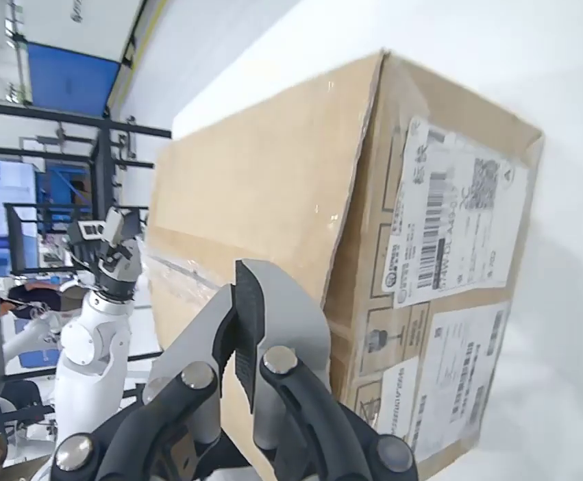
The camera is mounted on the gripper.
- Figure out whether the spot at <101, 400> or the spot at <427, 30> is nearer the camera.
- The spot at <427, 30>.
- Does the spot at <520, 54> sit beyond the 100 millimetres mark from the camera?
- Yes.
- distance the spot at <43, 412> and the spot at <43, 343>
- 1001 millimetres.
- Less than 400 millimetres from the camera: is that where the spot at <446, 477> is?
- Yes.
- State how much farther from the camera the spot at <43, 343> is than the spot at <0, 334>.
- 564 millimetres.
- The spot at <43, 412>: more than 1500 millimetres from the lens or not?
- No.
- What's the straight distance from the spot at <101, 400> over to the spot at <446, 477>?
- 530 millimetres.
